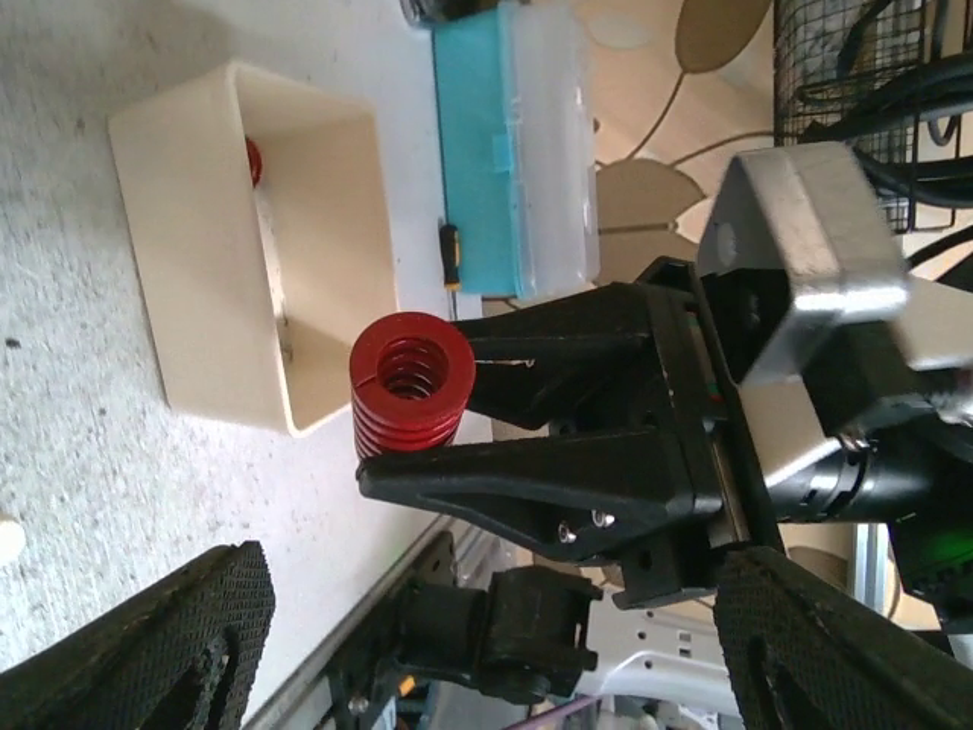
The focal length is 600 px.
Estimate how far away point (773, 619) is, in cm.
7.6
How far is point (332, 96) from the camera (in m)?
0.27
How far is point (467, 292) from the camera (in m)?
0.59
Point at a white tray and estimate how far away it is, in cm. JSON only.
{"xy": [183, 288], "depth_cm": 24.4}
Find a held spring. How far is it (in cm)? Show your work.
Position in the image: (403, 380)
Opposite edges: (409, 311), (418, 449)
Apparent size = √((418 − 409)² + (449 − 311)²) = 138 px
Physical size ≈ 3.1 cm
Depth = focal length × physical size / apparent size = 600 × 3.1 / 138 = 13.5 cm
